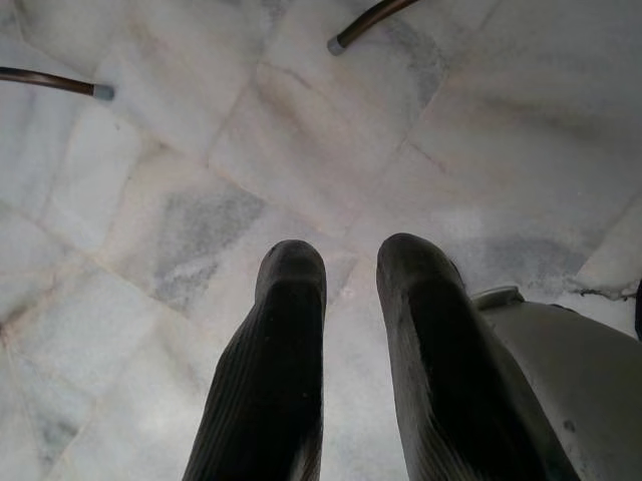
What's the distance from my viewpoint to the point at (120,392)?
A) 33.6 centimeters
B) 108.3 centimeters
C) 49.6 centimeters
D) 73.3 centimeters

D

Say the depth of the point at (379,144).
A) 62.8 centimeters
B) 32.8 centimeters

A

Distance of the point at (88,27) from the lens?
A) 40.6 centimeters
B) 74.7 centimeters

B

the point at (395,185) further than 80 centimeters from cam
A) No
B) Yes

A

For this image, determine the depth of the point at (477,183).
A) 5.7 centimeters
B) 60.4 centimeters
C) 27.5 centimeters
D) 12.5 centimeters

B

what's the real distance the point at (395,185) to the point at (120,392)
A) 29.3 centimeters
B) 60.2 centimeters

B

